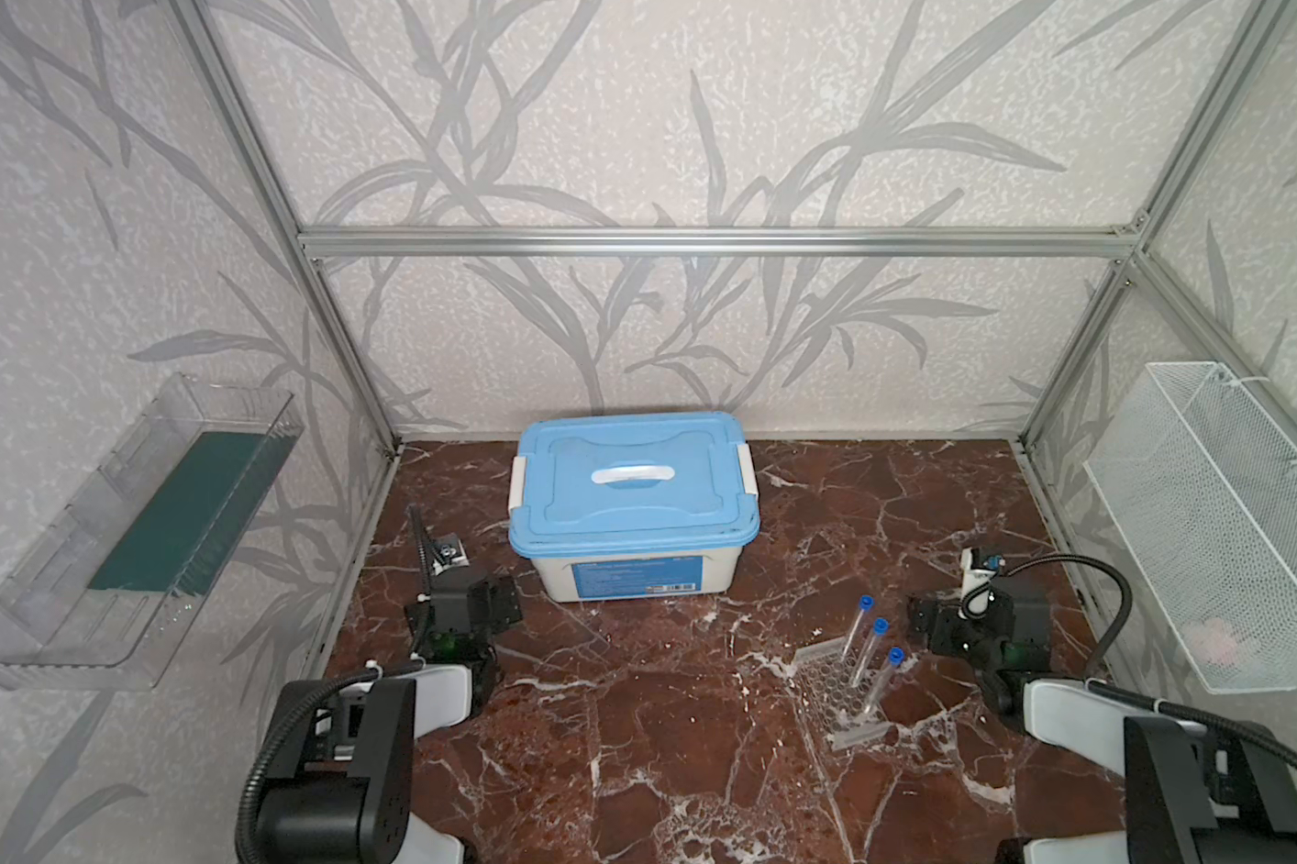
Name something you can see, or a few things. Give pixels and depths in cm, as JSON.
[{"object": "clear acrylic test tube rack", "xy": [853, 715], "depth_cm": 90.0}, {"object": "white wire mesh basket", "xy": [1258, 545], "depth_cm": 64.7}, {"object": "pink item in basket", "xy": [1214, 639], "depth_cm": 74.0}]
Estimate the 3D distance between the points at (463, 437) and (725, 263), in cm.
58.0
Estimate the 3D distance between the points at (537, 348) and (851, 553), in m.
0.617
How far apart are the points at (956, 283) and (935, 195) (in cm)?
15.7
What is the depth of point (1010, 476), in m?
1.194
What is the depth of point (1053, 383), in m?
1.168
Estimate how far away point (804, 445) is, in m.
1.233
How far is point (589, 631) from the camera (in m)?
0.989
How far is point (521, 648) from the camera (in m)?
0.969
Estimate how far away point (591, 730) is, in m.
0.895
